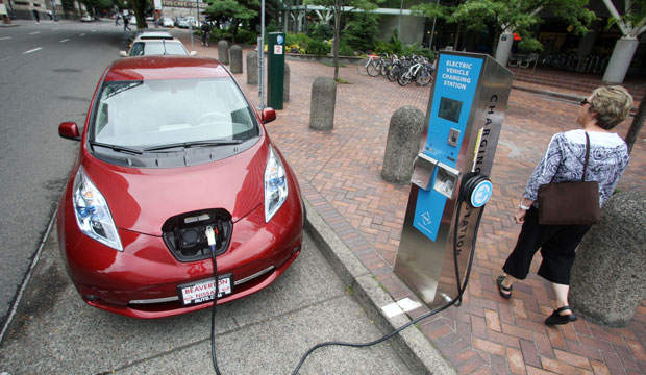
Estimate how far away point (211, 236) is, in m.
2.332
